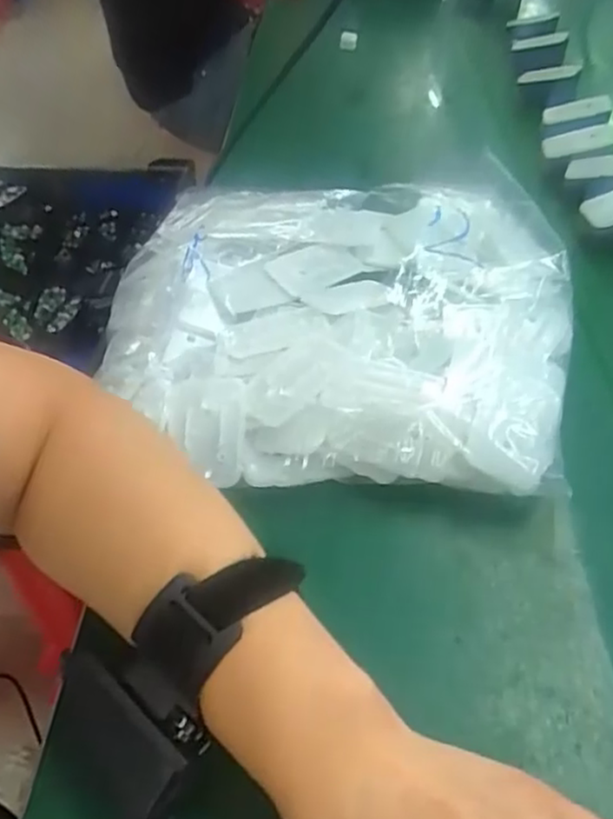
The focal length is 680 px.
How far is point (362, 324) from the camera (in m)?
0.432
